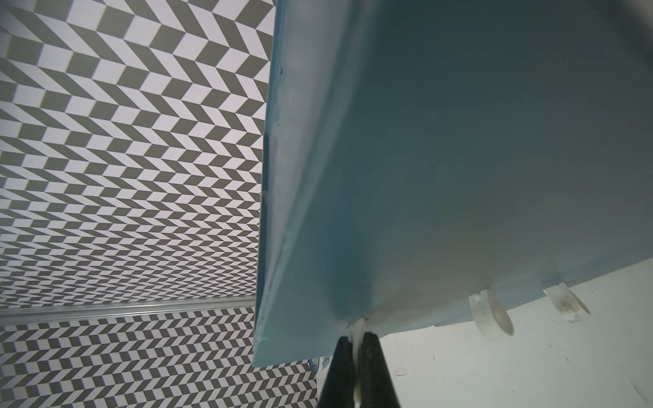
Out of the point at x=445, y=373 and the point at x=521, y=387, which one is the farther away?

The point at x=445, y=373.

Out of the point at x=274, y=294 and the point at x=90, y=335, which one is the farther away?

The point at x=90, y=335.

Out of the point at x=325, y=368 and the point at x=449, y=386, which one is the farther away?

The point at x=325, y=368.

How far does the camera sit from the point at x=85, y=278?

0.524m.

